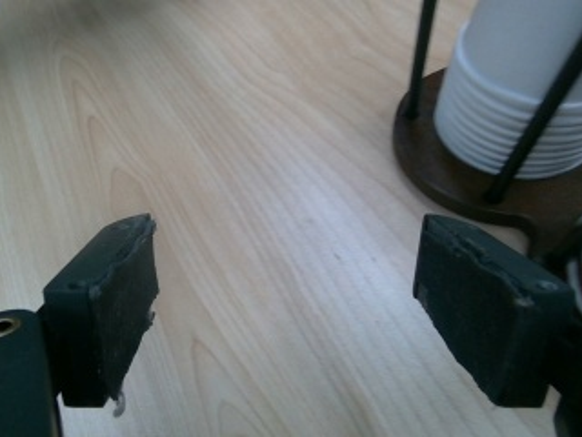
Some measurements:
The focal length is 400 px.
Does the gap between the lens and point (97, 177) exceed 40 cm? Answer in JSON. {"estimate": false}
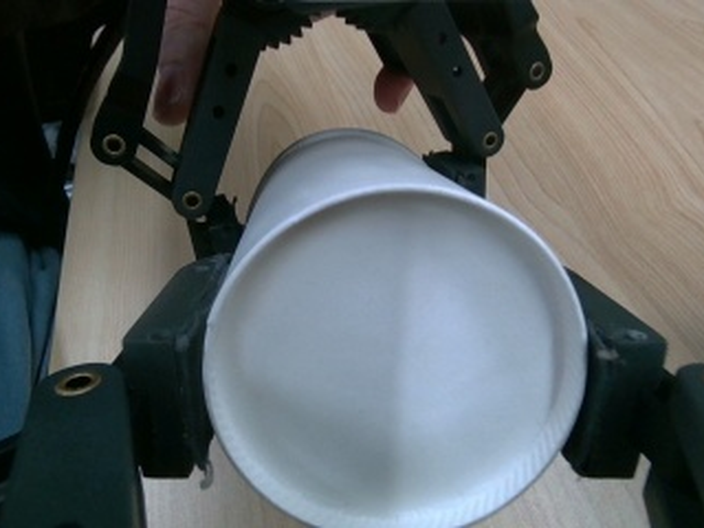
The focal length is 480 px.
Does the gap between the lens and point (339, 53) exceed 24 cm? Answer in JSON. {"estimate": true}
